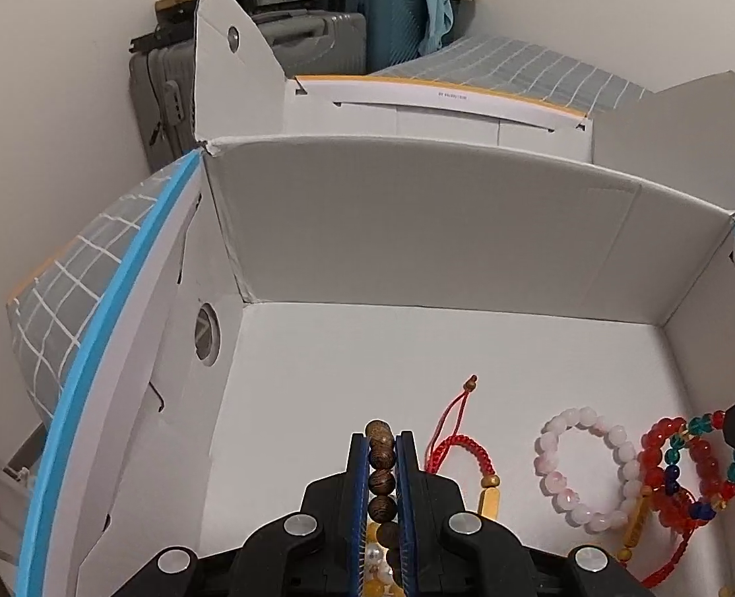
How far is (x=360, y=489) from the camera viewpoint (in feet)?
0.279

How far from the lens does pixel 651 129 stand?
0.284m

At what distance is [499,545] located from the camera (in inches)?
2.40

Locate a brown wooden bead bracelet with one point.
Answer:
[381, 479]

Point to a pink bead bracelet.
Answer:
[587,472]

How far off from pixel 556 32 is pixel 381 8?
0.563m

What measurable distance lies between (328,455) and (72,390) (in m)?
0.137

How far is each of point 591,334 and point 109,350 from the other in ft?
0.935

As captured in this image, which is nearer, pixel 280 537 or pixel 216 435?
pixel 280 537

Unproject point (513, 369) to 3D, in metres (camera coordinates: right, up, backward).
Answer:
(0.091, -0.043, -0.237)

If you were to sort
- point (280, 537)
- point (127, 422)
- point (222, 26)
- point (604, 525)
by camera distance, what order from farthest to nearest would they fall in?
point (222, 26) → point (604, 525) → point (127, 422) → point (280, 537)

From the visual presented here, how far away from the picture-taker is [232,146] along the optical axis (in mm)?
184

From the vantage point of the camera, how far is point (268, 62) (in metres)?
0.304

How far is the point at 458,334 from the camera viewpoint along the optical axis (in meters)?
0.255

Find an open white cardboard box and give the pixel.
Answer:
[448, 261]

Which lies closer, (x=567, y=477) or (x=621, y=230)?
(x=567, y=477)

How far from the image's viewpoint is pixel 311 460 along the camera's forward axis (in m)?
0.198

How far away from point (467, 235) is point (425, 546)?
7.23 inches

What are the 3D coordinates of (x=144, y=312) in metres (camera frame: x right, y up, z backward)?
(-0.082, -0.003, -0.133)

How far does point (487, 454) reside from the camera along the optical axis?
0.197 metres
